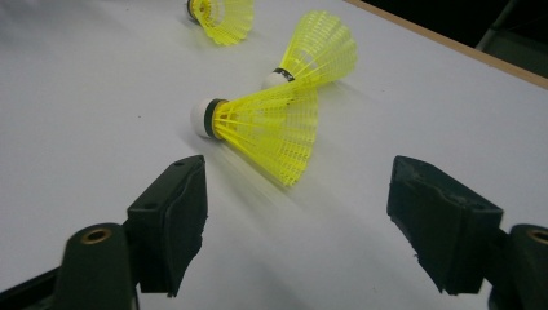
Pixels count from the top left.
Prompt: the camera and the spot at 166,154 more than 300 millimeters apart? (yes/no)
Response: No.

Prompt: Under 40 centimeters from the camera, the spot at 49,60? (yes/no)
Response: Yes.

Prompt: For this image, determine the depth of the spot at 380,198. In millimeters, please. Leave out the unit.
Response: 179

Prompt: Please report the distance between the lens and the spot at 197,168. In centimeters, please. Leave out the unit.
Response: 8.9

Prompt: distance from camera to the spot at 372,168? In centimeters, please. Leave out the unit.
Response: 19.6

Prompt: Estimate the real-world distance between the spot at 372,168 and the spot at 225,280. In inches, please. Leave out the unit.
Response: 4.8

